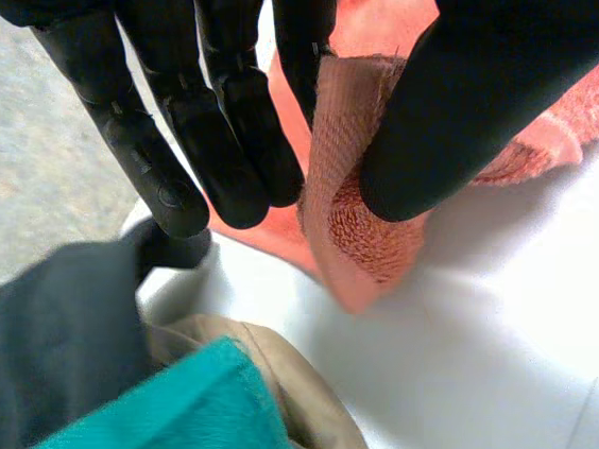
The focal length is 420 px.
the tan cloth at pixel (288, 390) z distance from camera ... 197 millimeters
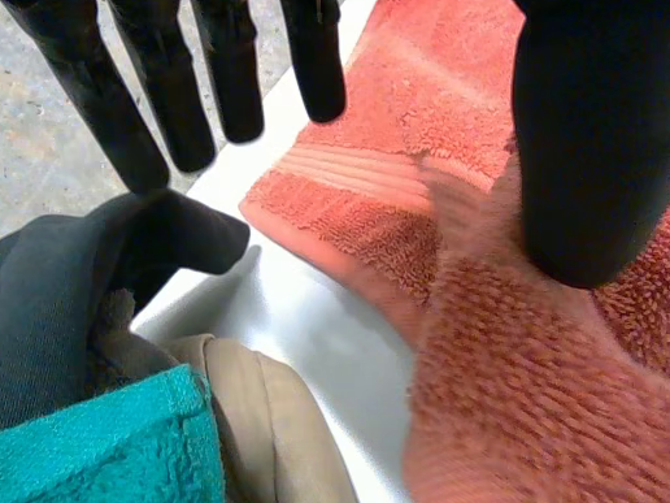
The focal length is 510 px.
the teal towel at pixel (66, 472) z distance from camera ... 106 millimeters
